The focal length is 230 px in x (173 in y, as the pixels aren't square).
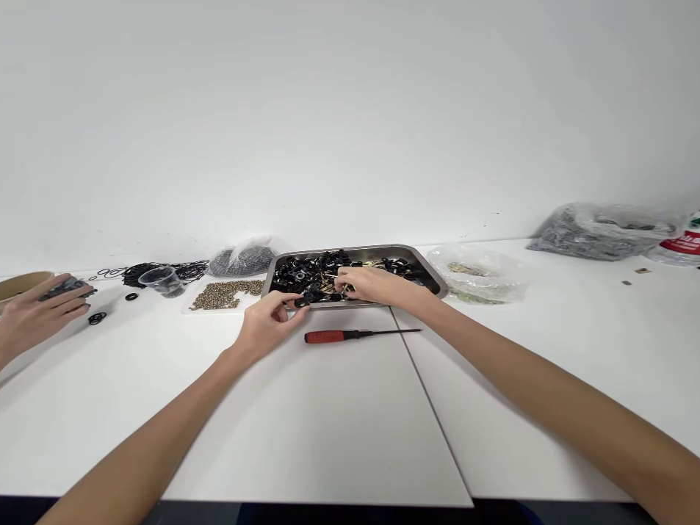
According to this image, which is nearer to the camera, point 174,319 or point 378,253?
point 174,319

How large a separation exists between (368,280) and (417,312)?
0.279 feet

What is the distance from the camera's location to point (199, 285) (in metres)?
0.464

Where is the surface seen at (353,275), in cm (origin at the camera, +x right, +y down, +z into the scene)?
(0.2, 2.6, 35.7)

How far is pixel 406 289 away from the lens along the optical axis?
0.335 metres

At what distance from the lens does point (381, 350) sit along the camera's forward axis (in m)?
0.341

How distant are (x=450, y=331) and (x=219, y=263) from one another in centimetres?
44.2

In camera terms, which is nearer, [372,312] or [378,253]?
[372,312]

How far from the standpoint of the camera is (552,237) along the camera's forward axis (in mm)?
584

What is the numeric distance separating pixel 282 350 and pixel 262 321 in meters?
0.086

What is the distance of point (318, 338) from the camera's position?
336 millimetres

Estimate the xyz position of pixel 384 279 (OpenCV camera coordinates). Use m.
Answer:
(0.047, 0.032, 0.350)

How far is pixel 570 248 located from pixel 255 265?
2.154 ft

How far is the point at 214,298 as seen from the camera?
425 mm

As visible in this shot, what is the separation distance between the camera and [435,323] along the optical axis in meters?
0.311

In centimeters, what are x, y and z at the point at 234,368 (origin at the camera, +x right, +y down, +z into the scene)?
(-13.9, 16.8, 25.4)

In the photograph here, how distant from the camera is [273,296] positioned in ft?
0.983

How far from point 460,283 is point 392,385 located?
0.228 m

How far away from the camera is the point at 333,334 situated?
0.338m

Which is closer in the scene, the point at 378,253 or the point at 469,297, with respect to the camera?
the point at 469,297

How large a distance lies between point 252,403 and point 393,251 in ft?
1.413
